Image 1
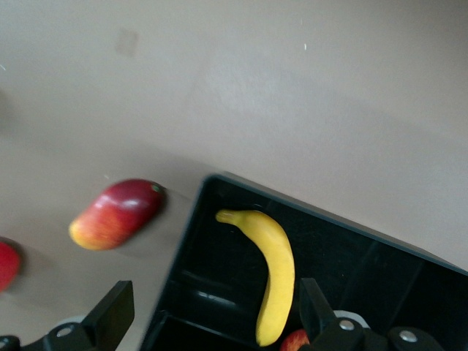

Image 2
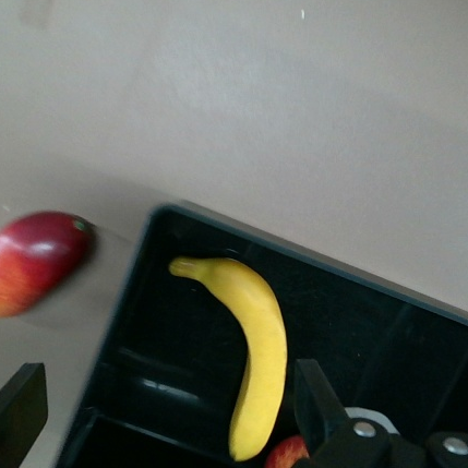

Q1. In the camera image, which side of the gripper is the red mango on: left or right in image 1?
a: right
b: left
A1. b

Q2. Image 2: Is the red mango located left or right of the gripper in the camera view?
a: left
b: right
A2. a

